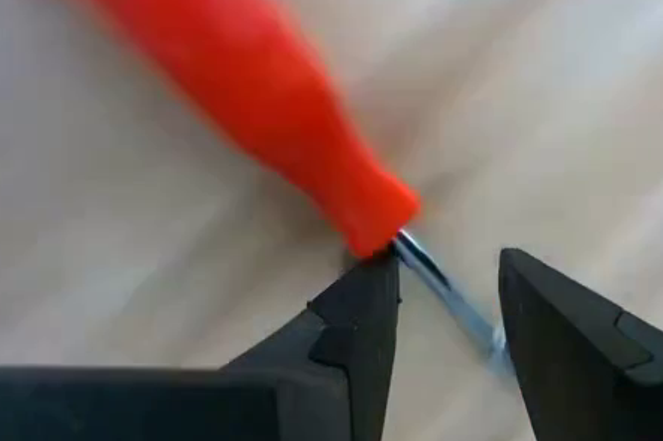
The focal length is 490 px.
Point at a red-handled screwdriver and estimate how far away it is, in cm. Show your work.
Location: (241, 73)
Edge pixels: (237, 146), (319, 65)
Span in pixels = √((319 − 237)² + (146 − 65)²) = 115 px
Physical span ≈ 1.9 cm
Distance = focal length × physical span ÷ span in pixels = 490 × 1.9 ÷ 115 = 8.1 cm
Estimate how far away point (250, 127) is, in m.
0.079
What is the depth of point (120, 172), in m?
0.078
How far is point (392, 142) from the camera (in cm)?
9.8
